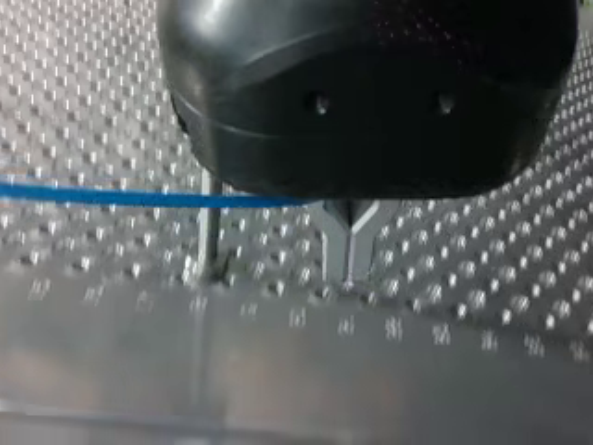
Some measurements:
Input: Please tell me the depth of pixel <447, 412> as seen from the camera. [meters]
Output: I'd say 0.203 meters.
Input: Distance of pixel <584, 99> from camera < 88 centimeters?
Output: yep
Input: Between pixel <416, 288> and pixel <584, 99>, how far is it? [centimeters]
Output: It's about 31.8 centimeters.
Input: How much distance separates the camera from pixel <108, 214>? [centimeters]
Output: 26.3 centimeters, roughly.
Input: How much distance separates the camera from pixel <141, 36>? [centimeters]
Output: The camera is 42.9 centimeters from pixel <141, 36>.
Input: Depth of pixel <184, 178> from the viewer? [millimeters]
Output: It's 293 millimeters away.
